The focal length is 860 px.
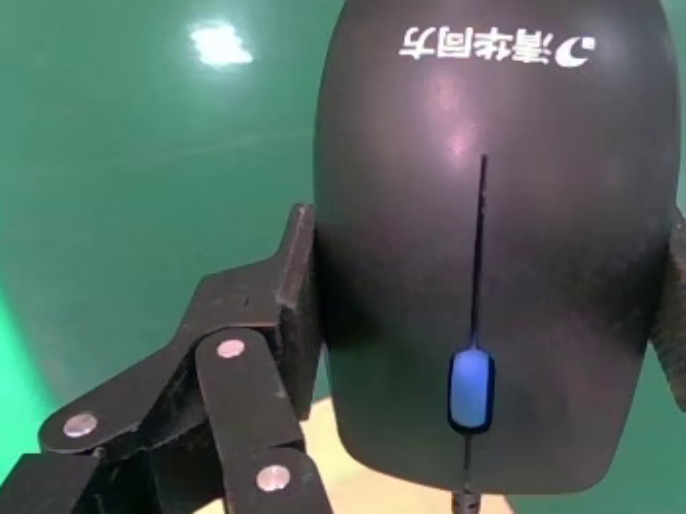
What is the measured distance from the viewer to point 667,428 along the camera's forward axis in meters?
0.61

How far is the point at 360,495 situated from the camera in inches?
20.26

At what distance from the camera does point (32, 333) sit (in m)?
0.59

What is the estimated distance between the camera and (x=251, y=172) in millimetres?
718

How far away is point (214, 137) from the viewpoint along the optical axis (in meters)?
0.74

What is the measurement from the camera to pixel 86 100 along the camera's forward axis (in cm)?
71.6

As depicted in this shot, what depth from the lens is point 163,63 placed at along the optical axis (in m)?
0.77

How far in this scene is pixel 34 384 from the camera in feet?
1.85

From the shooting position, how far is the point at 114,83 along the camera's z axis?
0.74m
